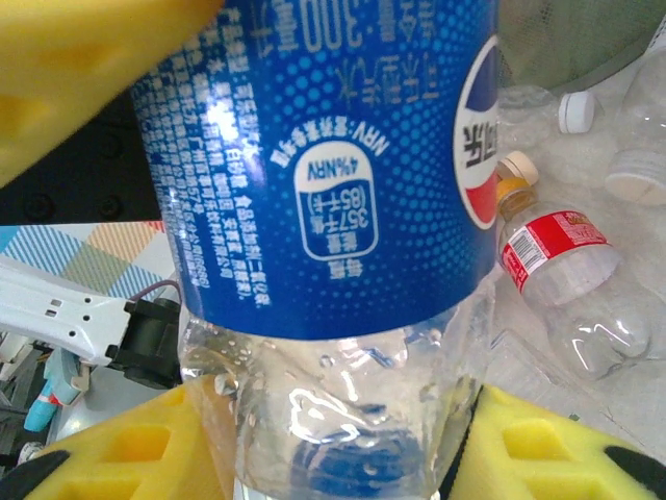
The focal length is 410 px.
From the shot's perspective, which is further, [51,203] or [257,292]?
[51,203]

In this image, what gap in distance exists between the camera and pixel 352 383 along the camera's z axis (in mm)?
65

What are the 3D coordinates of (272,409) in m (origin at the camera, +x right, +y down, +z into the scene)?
(-0.009, 0.026, 0.068)

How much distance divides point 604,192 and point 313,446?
328 mm

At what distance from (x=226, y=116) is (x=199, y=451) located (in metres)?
0.053

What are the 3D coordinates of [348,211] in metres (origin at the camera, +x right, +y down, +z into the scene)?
(0.003, -0.005, 0.056)

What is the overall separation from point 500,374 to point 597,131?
214mm

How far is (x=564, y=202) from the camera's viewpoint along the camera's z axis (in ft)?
1.059

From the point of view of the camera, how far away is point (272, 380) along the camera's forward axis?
0.220 ft

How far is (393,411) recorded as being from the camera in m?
0.065

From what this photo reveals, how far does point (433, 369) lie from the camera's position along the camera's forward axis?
6.7cm

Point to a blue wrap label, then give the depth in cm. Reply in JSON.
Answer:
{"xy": [333, 156], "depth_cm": 5.3}

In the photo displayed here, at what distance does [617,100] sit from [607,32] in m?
0.053

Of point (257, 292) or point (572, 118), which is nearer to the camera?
point (257, 292)

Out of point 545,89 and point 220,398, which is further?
point 545,89

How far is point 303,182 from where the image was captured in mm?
54

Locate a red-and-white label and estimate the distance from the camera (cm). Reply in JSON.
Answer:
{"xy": [554, 248], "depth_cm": 24.8}

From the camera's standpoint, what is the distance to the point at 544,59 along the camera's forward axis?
0.344m

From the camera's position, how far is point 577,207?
0.314 m
